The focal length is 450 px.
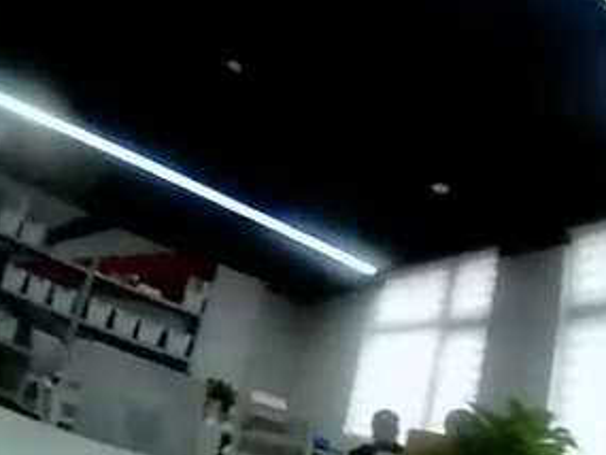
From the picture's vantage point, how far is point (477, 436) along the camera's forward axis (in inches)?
37.62

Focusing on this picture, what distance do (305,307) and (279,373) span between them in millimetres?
1085

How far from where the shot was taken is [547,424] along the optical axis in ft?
2.940

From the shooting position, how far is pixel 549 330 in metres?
2.681

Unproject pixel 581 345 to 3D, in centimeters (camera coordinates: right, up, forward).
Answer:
(179.7, -72.5, 240.0)

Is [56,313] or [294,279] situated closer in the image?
[56,313]

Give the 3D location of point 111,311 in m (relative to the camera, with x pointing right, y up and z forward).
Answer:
(-2.264, -0.856, 4.790)

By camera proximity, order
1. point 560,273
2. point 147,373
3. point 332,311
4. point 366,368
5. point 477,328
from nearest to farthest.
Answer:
point 147,373 < point 560,273 < point 477,328 < point 366,368 < point 332,311

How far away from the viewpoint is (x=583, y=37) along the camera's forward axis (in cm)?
186.5

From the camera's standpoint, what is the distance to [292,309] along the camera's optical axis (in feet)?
19.585

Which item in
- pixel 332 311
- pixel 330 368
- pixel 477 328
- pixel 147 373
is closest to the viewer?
pixel 147 373

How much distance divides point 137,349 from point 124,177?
195.3 cm

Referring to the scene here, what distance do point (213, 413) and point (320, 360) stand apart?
2.436 m

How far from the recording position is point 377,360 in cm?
427.0

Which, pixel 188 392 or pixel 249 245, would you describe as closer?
pixel 188 392

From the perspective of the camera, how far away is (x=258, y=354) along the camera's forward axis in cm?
545.5

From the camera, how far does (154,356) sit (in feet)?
15.987

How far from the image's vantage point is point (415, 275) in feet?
14.306

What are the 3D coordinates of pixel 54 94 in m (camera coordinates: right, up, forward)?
(-2.411, 1.345, 3.641)

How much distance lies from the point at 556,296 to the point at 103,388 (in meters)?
2.879

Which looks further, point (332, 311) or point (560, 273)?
point (332, 311)

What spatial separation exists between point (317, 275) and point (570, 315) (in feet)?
11.137

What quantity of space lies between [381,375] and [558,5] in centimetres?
353.6
